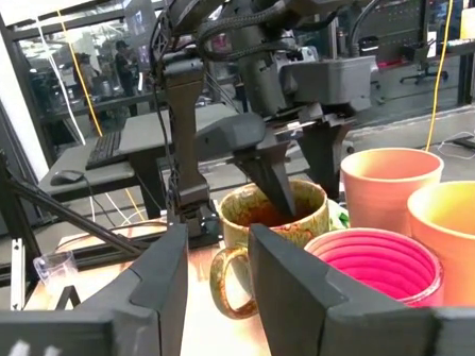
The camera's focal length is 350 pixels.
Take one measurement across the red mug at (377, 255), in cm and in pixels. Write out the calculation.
Physical size ≈ 8.2 cm
Endpoints: (330, 232), (442, 288)
Size in pixels = √((442 - 330)² + (288 - 232)²) = 125 px
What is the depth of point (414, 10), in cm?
203.3
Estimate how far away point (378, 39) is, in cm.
207.8
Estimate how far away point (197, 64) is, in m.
0.545
